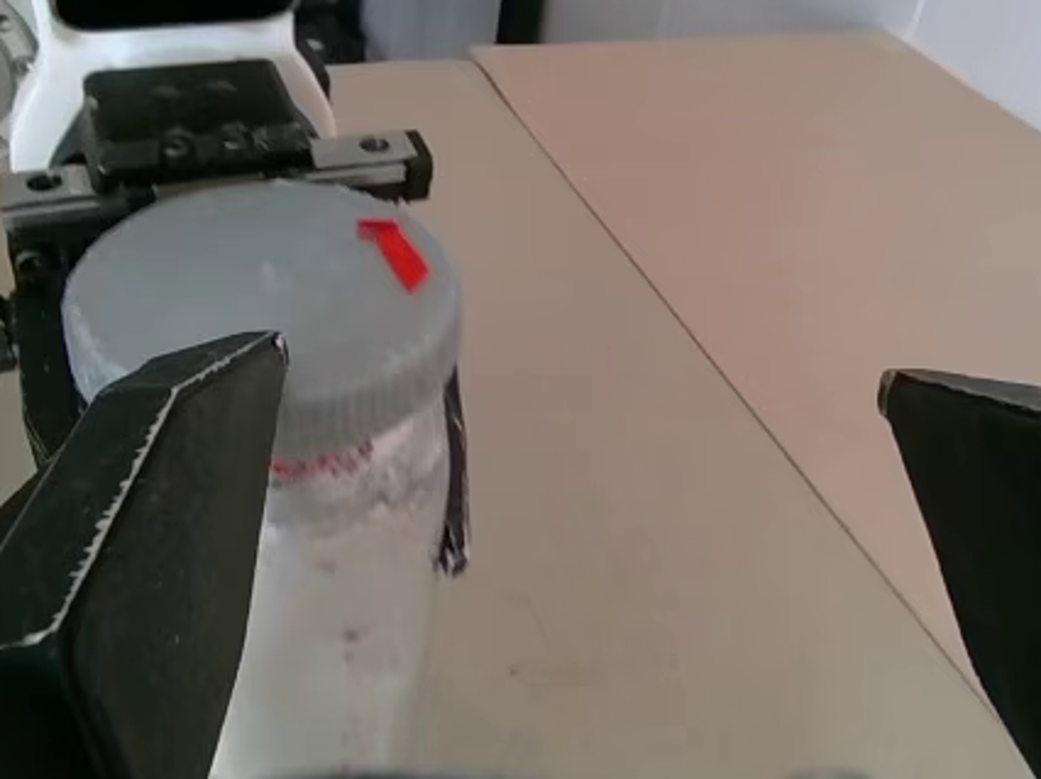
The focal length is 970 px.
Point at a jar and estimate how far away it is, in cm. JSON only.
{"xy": [331, 269], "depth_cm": 13.0}
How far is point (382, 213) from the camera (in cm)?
14.1
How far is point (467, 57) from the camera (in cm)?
73.1
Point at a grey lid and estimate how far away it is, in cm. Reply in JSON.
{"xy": [267, 257], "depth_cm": 13.1}
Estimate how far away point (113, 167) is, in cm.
15.7
